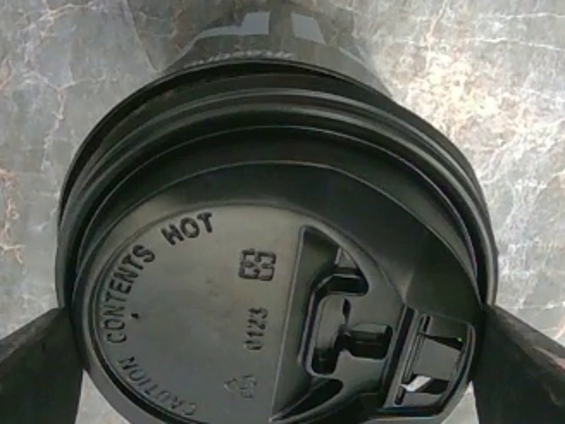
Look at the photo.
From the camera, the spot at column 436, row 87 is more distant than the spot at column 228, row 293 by 99 millimetres.
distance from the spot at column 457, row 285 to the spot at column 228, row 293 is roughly 43 millimetres
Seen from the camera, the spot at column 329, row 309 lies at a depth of 142 millimetres.
